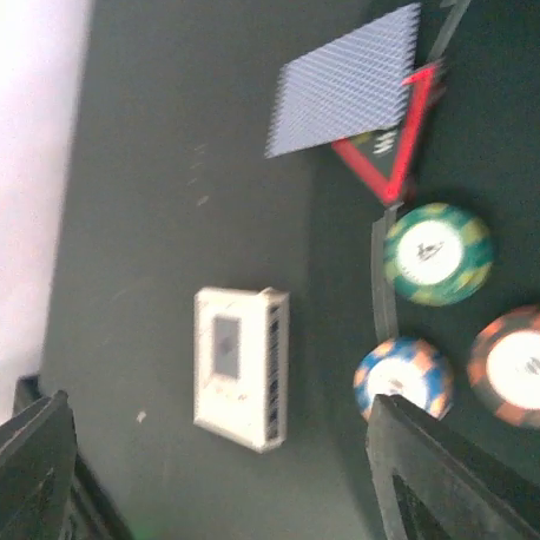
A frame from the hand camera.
I need the approach-axis distance from the fingertips to the blue-backed playing card near [343, 80].
=> approx. 7.3 inches
The blue-backed playing card near [343, 80] sits on which side of the fingers, left or right?
=> right
